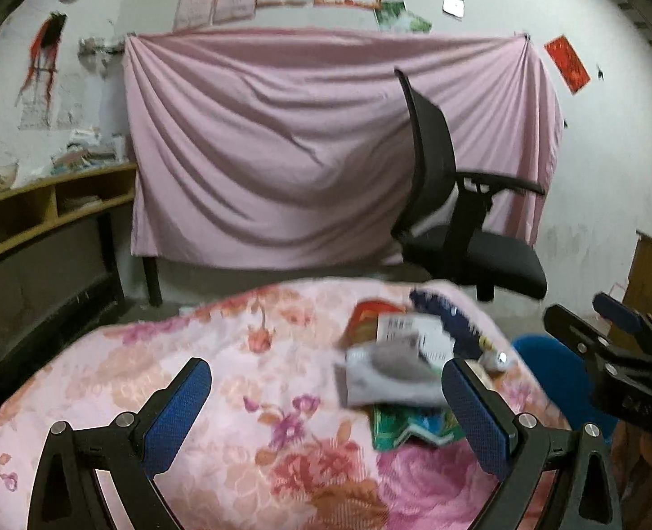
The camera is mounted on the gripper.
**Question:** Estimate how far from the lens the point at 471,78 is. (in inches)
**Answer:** 34.0

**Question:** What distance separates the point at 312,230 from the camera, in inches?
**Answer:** 42.0

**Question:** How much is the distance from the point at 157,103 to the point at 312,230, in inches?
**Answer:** 33.7

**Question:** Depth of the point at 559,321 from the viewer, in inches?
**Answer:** 4.6

